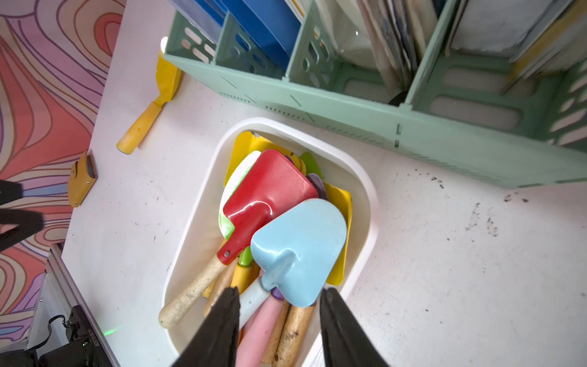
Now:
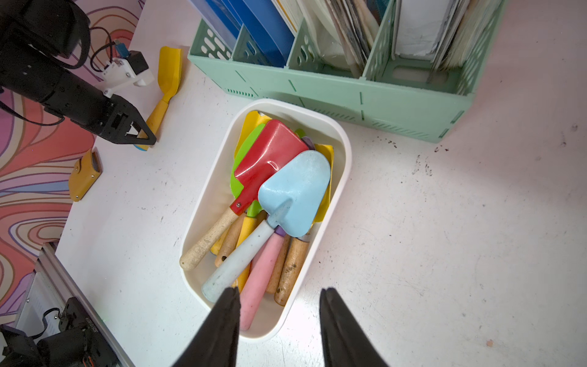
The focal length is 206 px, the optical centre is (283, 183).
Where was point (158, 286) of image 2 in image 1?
[153, 312]
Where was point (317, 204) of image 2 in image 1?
[326, 271]
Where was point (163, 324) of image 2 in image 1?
[158, 354]
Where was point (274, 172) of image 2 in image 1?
[271, 218]
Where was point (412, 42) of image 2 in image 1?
[485, 31]
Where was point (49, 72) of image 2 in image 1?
moved
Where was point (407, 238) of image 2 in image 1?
[452, 320]
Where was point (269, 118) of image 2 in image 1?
[266, 141]
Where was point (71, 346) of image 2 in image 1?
[72, 361]
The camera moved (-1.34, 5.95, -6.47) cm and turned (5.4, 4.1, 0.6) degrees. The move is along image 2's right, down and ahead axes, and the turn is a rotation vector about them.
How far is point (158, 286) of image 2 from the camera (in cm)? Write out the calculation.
In image 1: (153, 312)
Lens distortion: small, but non-square pixels can throw off triangulation
Depth by eye ≈ 36.9 cm
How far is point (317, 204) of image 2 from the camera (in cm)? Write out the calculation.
In image 1: (326, 271)
Lens distortion: small, but non-square pixels can throw off triangulation
Depth by eye ≈ 22.6 cm
